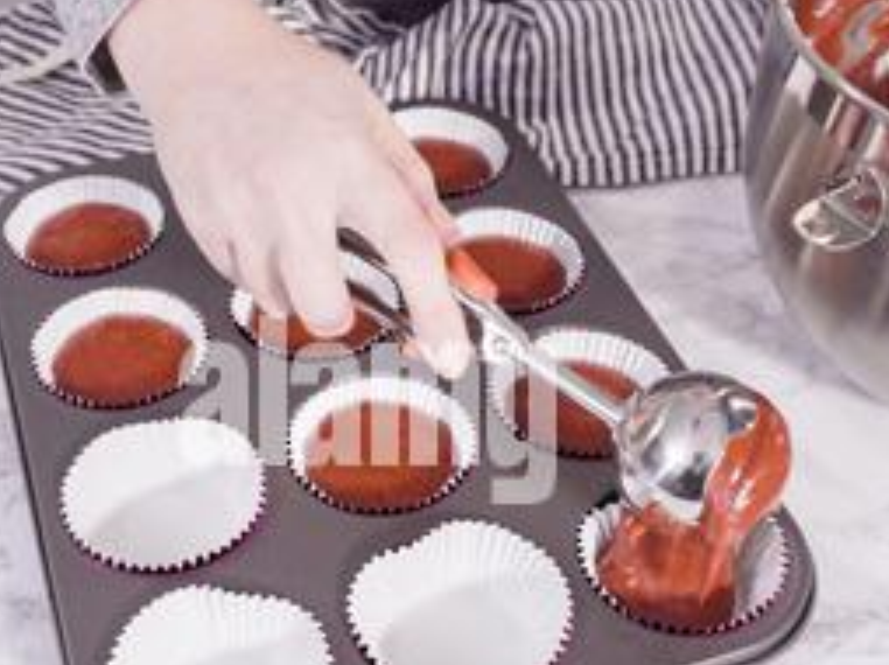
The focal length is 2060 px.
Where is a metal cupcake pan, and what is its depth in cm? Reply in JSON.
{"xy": [341, 537], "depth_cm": 66.7}
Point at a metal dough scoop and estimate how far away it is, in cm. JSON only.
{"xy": [638, 425], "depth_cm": 64.1}
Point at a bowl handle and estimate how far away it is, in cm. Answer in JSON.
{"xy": [845, 211], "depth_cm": 61.8}
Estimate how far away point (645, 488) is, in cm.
64.0
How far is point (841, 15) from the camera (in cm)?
68.3
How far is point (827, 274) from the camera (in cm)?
63.9
